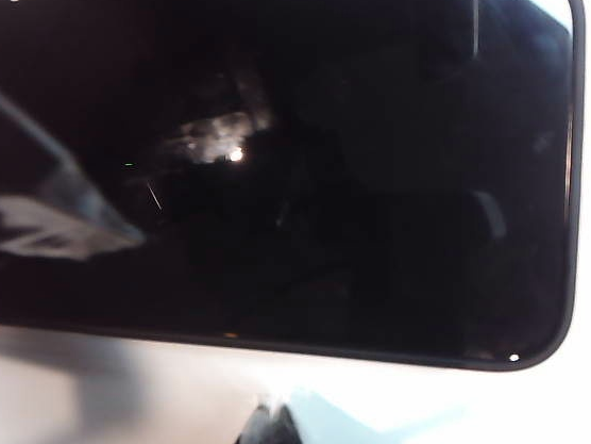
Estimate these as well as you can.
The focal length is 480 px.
- sensor-to-spot at (467, 191) distance: 9.9 cm
- nearest pick (the spot at (553, 59), the spot at (189, 112)): the spot at (553, 59)
- sensor-to-spot at (34, 299) distance: 12.9 cm
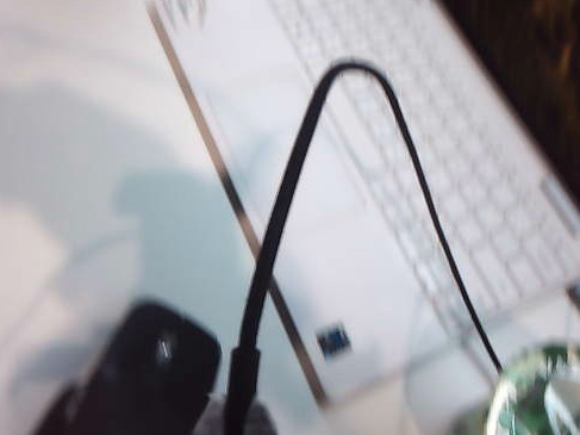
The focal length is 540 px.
- sensor-to-spot at (344, 389) distance: 30.3 cm
- sensor-to-spot at (63, 277) distance: 31.1 cm
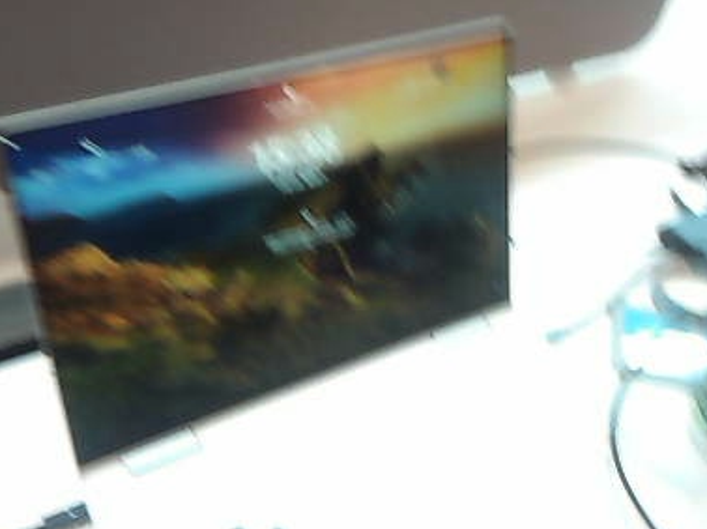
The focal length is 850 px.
- sensor-to-spot at (242, 236) distance: 46.2 cm
- sensor-to-spot at (483, 6) distance: 68.3 cm
